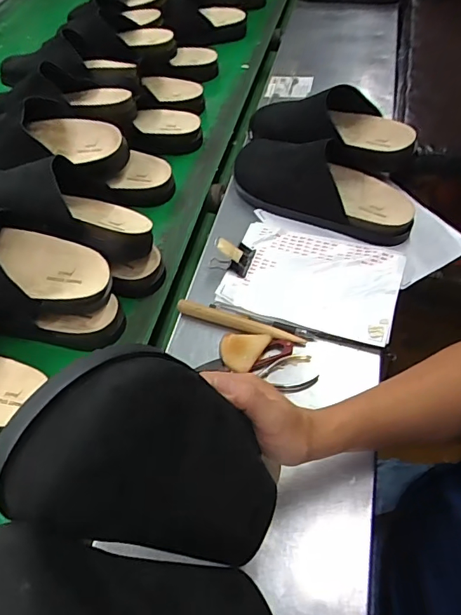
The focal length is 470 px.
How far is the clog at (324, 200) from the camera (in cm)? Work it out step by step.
Edges: (235, 158), (415, 214)
Physical span: about 26.4 cm
Span in the image = sqrt((415 - 235)^2 + (214 - 158)^2) = 189 px
Depth = focal length * physical span / span in the image = 470 * 26.4 / 189 = 65.7 cm
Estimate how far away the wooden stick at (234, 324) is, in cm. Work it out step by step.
Edges: (177, 304), (306, 343)
Physical span: about 16.2 cm
Span in the image = sqrt((306 - 177)^2 + (343 - 304)^2) = 135 px
Depth = focal length * physical span / span in the image = 470 * 16.2 / 135 = 56.4 cm
